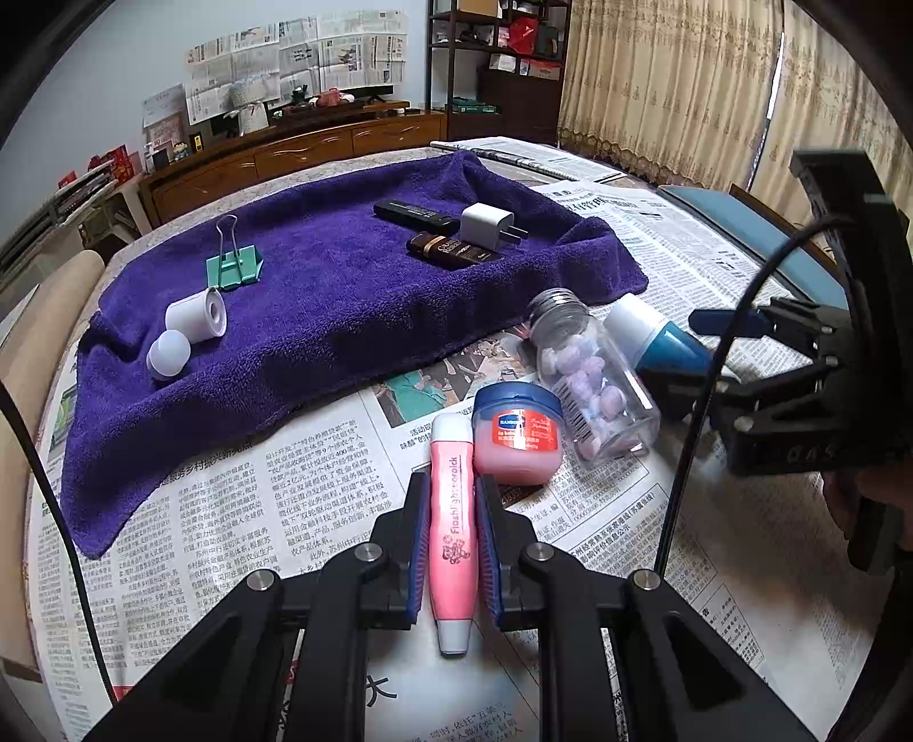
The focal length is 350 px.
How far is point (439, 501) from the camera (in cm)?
11.5
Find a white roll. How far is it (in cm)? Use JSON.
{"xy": [198, 315], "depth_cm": 15.3}
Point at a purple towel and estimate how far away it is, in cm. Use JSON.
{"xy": [340, 310], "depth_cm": 13.6}
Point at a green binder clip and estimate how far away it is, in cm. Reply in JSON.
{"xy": [235, 269], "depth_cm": 20.1}
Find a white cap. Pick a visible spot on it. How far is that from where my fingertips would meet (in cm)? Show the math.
Where the fingertips would meet: pixel (450, 488), depth ≈ 13.1 cm
White cap: pixel (451, 426), depth ≈ 13.2 cm
Forward = object depth - fingertip depth = 13.2 - 13.1 = 0.1 cm
Right of the fingertips ≈ 0.0 cm
Down from the fingertips ≈ -2.4 cm
Straight-line distance = √(forward² + right² + down²) = √(0.1² + 0.0² + (-2.4)²) = 2.4 cm
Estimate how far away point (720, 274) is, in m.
0.250
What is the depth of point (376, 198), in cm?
28.3
